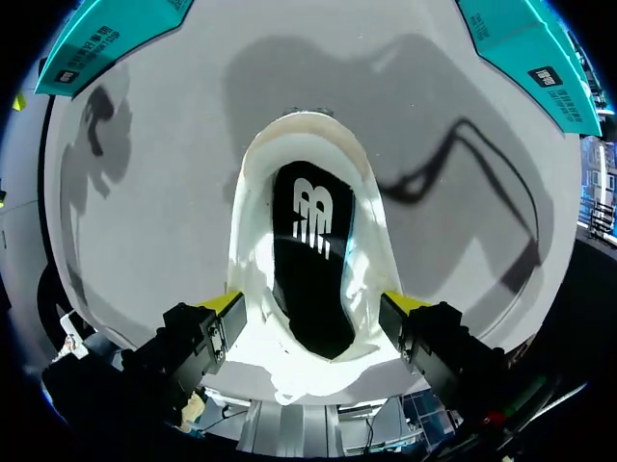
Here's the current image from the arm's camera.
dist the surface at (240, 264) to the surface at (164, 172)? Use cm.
15.9 cm

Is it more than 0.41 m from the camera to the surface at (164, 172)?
nope

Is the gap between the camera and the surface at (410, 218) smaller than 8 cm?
nope

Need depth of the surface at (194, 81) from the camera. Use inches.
6.0 in

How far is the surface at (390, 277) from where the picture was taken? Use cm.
10.9 cm

